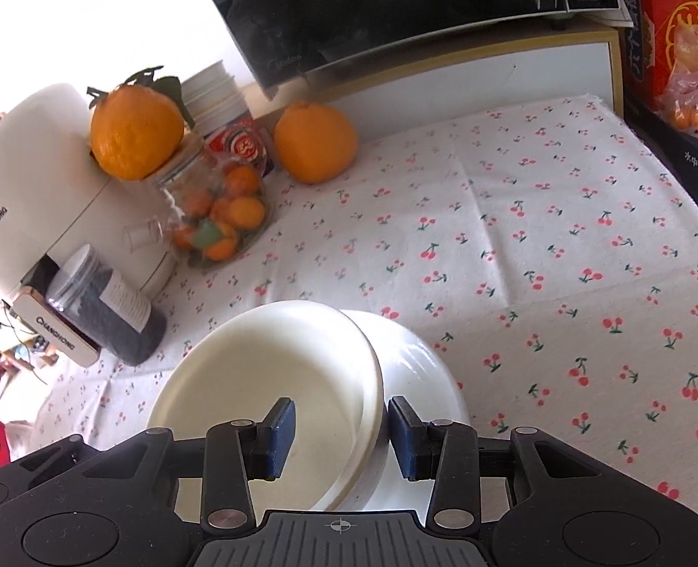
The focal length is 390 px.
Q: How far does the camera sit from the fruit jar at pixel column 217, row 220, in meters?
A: 0.386 meters
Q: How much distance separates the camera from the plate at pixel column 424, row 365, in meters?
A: 0.162 meters
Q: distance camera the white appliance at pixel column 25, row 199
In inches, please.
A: 11.2 inches
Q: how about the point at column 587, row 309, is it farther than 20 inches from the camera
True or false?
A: false
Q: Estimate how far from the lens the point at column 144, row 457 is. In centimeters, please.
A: 7.0 centimeters
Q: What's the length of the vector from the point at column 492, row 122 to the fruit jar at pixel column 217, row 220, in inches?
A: 13.2 inches
